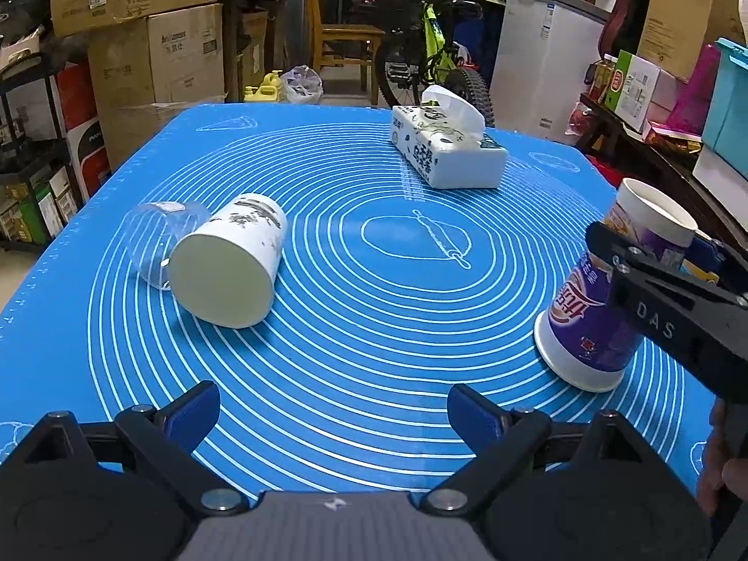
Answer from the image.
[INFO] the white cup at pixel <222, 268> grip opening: 6.2 centimeters.
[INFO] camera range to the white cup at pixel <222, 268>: 21.1 centimeters.
